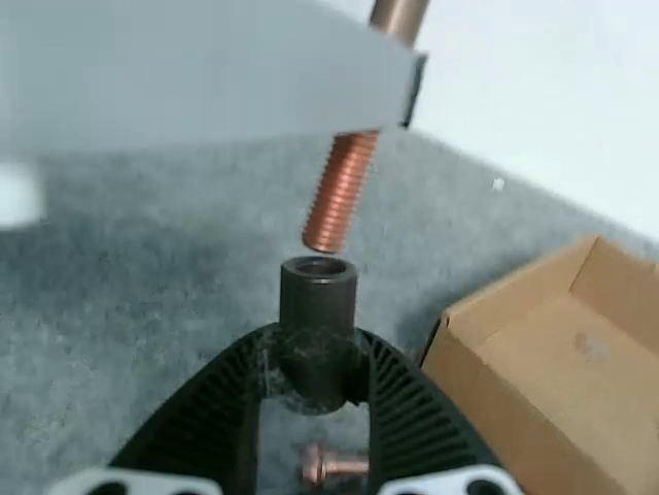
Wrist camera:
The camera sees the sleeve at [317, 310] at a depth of 10.1 cm.
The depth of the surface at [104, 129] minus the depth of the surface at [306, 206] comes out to -32.4 cm.
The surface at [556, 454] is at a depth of 19.0 cm.
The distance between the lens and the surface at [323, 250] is 9.8 cm.
